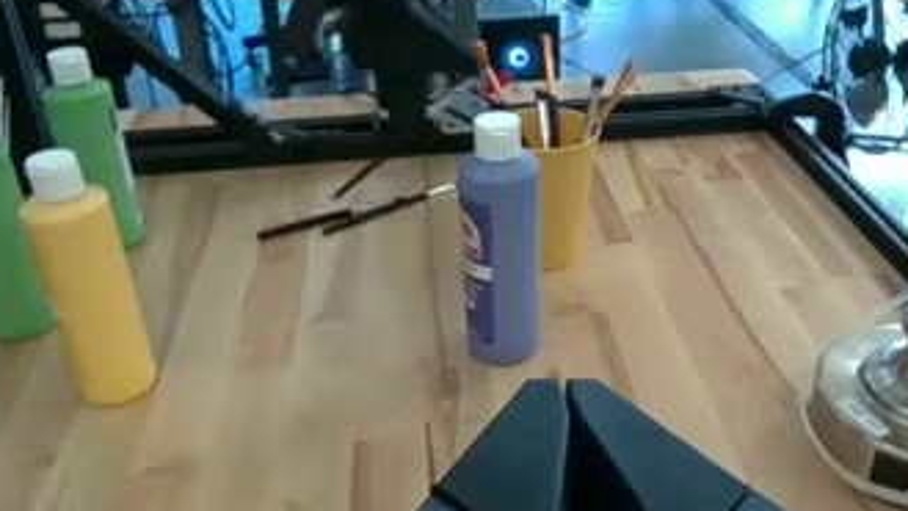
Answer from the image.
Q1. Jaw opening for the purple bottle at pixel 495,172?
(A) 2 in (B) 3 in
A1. (A) 2 in

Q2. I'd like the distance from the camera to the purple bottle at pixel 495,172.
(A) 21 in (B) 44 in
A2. (A) 21 in

